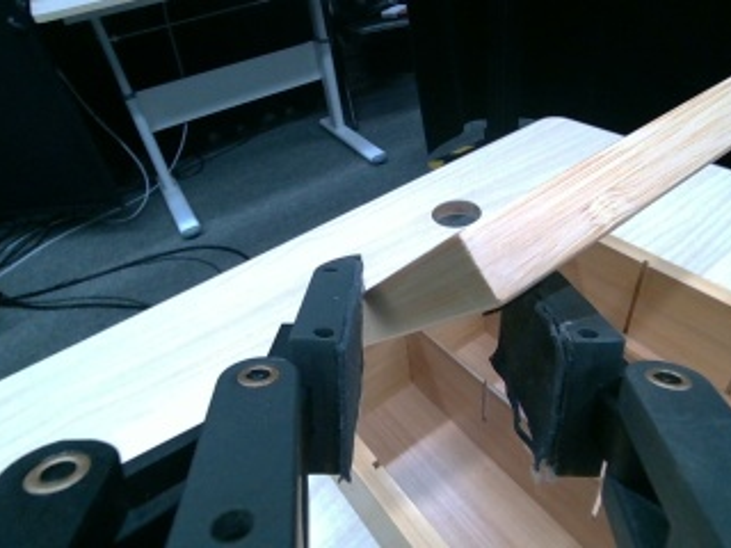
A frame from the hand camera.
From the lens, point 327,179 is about 79.6 in away.
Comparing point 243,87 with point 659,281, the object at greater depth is point 243,87.
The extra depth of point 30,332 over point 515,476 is 49.3 in.
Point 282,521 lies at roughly 1.9 in from the camera.
